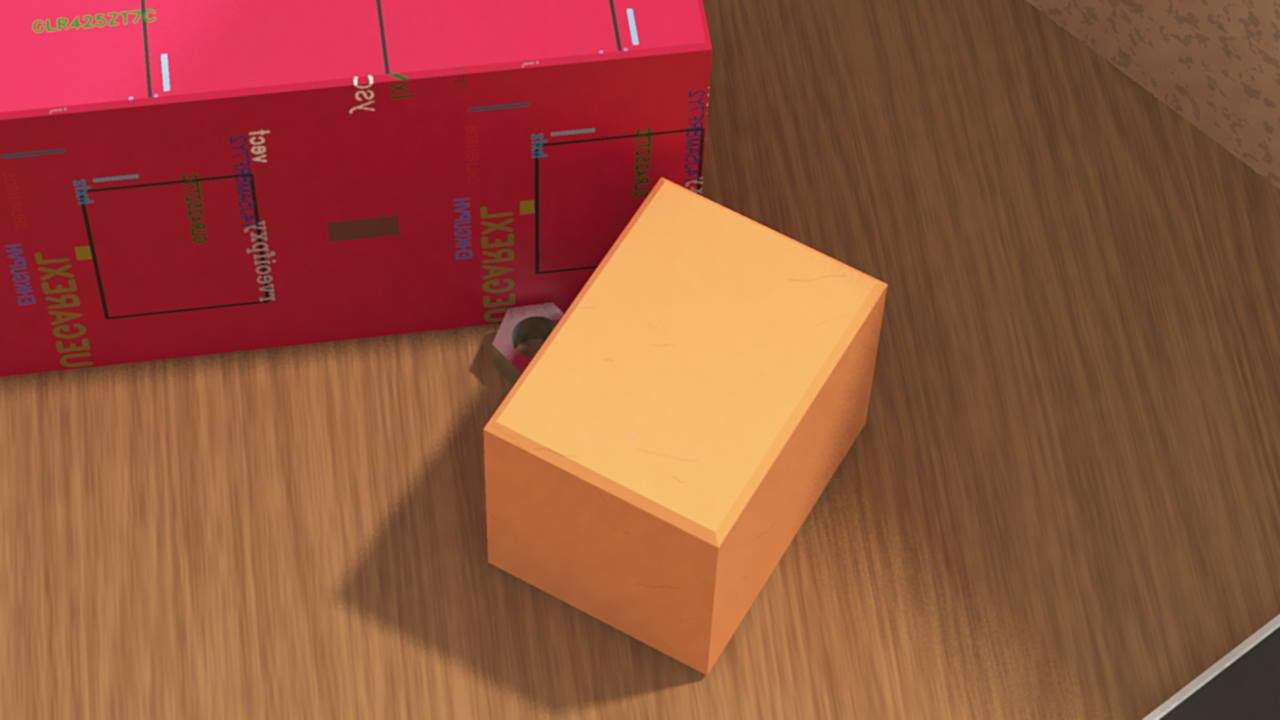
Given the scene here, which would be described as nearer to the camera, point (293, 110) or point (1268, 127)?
point (293, 110)

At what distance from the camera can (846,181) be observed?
0.549 metres

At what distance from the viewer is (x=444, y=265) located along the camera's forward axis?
1.686ft

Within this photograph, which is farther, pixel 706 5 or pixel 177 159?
pixel 706 5

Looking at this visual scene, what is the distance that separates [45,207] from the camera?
486 mm

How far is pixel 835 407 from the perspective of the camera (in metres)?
0.493

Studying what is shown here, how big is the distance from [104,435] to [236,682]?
51 millimetres

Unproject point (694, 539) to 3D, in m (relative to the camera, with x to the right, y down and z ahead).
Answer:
(0.008, 0.026, 0.463)

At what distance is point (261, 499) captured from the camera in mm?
512

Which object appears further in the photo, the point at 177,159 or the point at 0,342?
the point at 0,342

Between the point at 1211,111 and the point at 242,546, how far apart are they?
0.183m

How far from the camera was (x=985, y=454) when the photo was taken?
520mm

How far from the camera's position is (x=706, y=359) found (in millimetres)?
477

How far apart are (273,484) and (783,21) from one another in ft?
0.422

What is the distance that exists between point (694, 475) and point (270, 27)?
92mm

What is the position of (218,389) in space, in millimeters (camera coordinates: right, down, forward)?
(-69, 5, 523)

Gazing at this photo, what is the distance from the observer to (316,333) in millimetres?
525

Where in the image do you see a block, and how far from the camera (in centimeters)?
(681, 423), 47.1 centimeters
